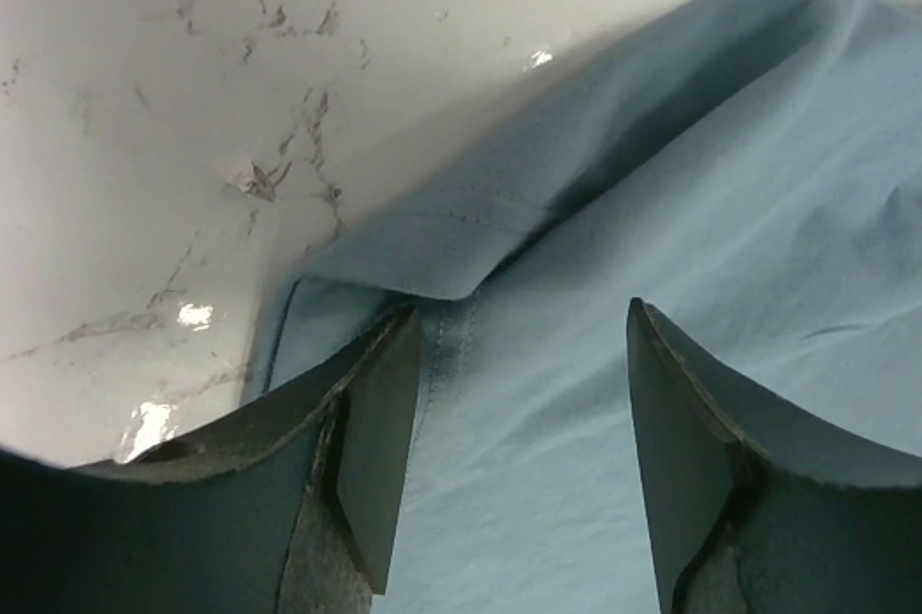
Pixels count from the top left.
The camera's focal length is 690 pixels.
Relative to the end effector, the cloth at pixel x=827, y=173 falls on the right.
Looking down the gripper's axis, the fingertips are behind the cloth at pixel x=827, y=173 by 7cm.
